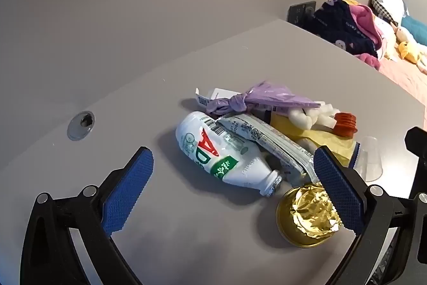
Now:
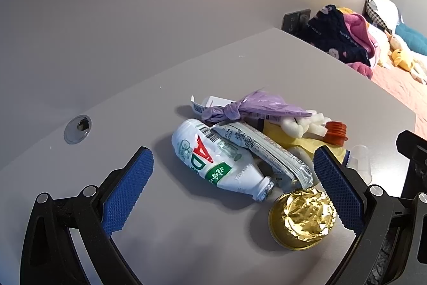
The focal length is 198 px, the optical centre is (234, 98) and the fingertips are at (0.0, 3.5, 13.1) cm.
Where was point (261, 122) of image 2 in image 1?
[268, 114]
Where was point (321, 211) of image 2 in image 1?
[331, 206]
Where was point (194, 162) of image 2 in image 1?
[198, 156]
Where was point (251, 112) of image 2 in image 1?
[258, 104]
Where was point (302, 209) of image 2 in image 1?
[312, 204]
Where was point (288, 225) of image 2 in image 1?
[297, 221]
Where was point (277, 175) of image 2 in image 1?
[286, 169]
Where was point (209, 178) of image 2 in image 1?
[215, 172]
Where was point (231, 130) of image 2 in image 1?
[237, 122]
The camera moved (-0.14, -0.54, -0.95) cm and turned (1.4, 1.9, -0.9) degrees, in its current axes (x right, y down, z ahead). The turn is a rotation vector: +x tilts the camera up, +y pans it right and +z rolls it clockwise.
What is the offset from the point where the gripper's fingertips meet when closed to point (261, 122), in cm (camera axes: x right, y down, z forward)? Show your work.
Same point in image 1: (268, 114)
Lens distortion: small
With the camera's turn undone = (268, 114) rotated by (-1.4, -1.9, 0.9) degrees = (261, 119)
Disparity in y = 119 - 122 = -3 px, too small to triangulate
Depth ≈ 27.4 cm
Right of the camera = (x - centre x) × depth / focal length = (261 - 234) × 27.4 / 198 = 3.7 cm
Down from the camera = (y - centre y) × depth / focal length = (122 - 98) × 27.4 / 198 = 3.3 cm
From the fingertips = (right, down, depth) - fingertips = (3.7, 3.3, 27.4) - (0.0, 3.5, 13.1) = (3.7, -0.2, 14.3) cm
If I closed now, would that point be between the fingertips? no
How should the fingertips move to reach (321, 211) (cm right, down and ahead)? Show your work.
Same point in image 1: (331, 206)
Lens distortion: too large to triangulate
Depth ≈ 17.7 cm
Right of the camera ≈ 9.6 cm
Down from the camera ≈ 12.6 cm
From the fingertips = (right, down, depth) - fingertips = (9.6, 12.6, 17.7) - (0.0, 3.5, 13.1) = (9.6, 9.1, 4.6) cm
If I closed now, would that point be between the fingertips? no
